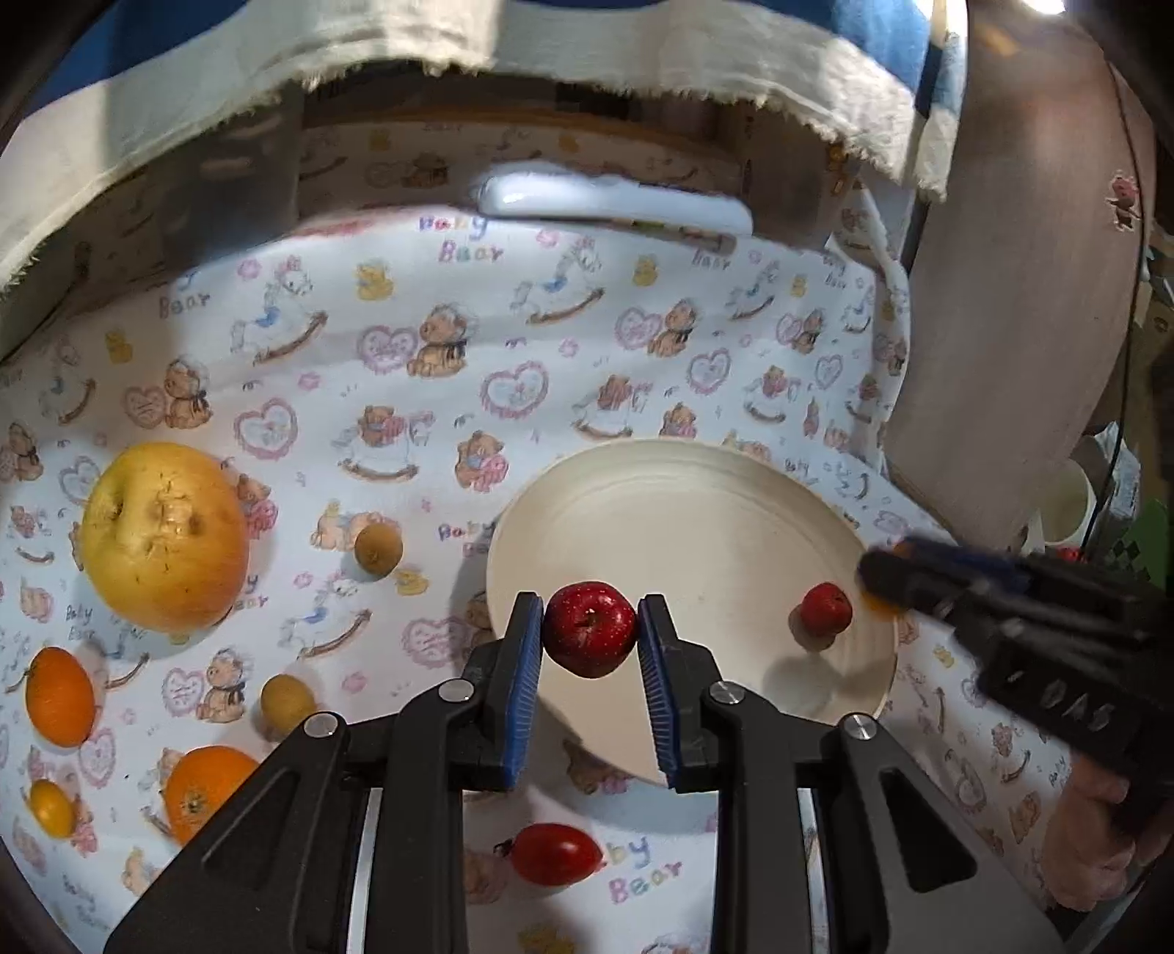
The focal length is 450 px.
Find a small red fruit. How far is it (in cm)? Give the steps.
Pixel: (588, 624)
Edges: (549, 602), (629, 652)
Span in pixels = sqrt((629 - 549)**2 + (652 - 602)**2) = 94 px
True span ~ 2.4 cm
Distance = focal length * true span / span in pixels = 450 * 2.4 / 94 = 11.5 cm
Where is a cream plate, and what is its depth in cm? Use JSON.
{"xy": [698, 525], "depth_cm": 23.7}
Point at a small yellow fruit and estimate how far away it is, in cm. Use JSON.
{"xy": [287, 700], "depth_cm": 12.7}
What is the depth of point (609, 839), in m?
0.123
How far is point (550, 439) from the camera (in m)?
0.258
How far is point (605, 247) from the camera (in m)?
0.193
